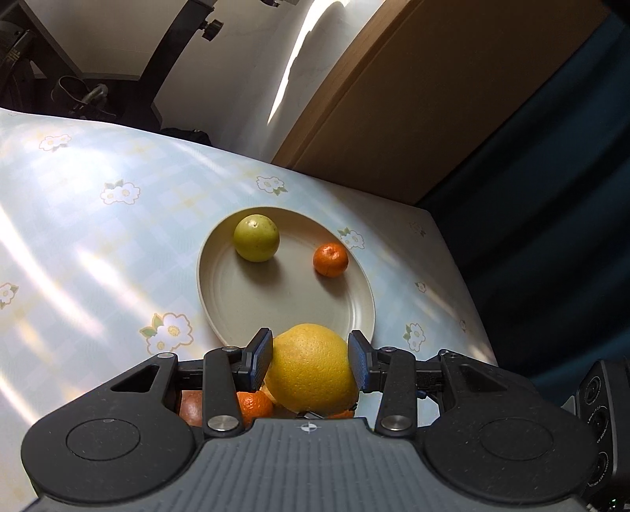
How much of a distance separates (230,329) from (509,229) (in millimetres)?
553

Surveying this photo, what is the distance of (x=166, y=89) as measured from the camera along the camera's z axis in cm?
77.1

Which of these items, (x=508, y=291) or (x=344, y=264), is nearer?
(x=344, y=264)

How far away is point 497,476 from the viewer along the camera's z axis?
3.7cm

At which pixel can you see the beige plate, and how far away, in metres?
(284, 303), 0.295 metres

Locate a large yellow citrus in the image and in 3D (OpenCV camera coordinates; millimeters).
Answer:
(310,370), at (-1, 53, 139)

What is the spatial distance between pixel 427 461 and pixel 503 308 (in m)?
0.59

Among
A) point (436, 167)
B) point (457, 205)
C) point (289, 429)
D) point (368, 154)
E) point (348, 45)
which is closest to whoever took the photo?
point (289, 429)

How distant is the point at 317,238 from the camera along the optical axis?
35.3cm

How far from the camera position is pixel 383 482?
0.04 metres

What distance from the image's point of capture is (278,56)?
624mm

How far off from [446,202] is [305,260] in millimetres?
428

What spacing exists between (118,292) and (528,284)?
0.65m

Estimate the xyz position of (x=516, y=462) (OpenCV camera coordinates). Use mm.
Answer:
(42, 41, 39)

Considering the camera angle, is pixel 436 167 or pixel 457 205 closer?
pixel 436 167

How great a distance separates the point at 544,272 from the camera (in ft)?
1.44

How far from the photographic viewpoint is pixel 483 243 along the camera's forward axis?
55.2cm

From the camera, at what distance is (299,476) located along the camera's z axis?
45 mm

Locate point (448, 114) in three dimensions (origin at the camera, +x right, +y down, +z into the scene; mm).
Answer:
(228, -253, 410)
